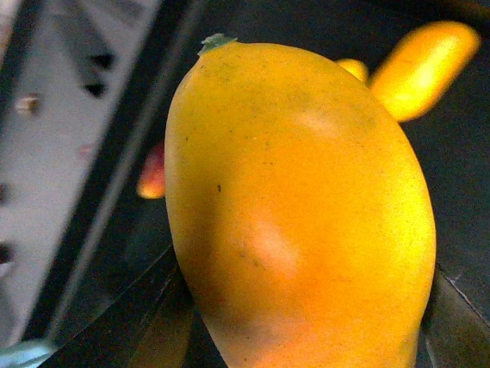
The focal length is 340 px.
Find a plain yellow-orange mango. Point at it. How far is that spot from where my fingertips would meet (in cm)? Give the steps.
Where the fingertips would meet: pixel (302, 242), depth: about 10.0 cm
Plain yellow-orange mango: pixel (301, 214), depth: about 6.7 cm
Forward = object depth - fingertip depth = 6.7 - 10.0 = -3.3 cm
Right of the fingertips: about -0.3 cm
Down from the fingertips: about -1.3 cm
Distance = sqrt(forward^2 + right^2 + down^2) = sqrt((-3.3)^2 + (-0.3)^2 + (-1.3)^2) = 3.6 cm
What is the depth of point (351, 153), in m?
0.069
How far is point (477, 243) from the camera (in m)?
0.350
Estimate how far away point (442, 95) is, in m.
0.375
